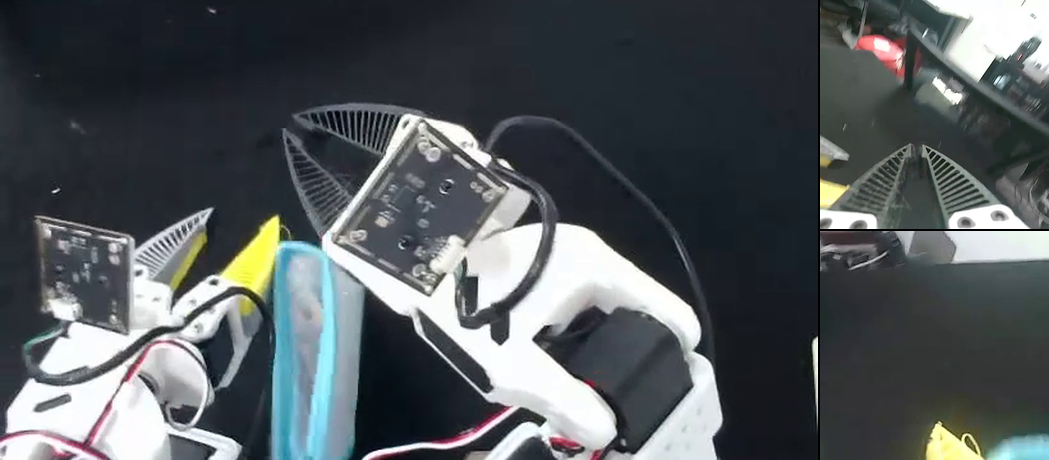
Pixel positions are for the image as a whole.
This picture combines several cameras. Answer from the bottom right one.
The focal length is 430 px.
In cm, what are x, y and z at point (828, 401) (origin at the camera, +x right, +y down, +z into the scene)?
(-10.4, 5.5, 41.5)

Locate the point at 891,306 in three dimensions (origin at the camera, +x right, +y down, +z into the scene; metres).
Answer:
(-0.055, -0.050, 0.560)

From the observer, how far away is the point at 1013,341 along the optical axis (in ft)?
1.803

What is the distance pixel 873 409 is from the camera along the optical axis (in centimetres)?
41.9

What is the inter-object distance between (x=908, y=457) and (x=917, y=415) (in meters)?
0.052

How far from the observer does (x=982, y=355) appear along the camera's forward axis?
0.518 m

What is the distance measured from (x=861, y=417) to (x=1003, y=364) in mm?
184

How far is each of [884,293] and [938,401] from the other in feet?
0.650

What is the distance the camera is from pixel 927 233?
1.504 meters

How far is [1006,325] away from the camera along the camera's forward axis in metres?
0.575

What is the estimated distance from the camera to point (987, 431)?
42.7 centimetres

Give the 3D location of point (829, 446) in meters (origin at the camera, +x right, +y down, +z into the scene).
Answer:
(-0.092, 0.090, 0.375)

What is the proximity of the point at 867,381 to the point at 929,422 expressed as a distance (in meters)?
0.080

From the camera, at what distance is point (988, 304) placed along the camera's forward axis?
0.607 metres

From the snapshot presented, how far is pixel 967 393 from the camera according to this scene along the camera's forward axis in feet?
1.519

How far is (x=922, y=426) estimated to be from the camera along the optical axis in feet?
1.365

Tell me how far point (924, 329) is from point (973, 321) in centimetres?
6.9

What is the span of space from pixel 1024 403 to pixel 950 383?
7.8 centimetres
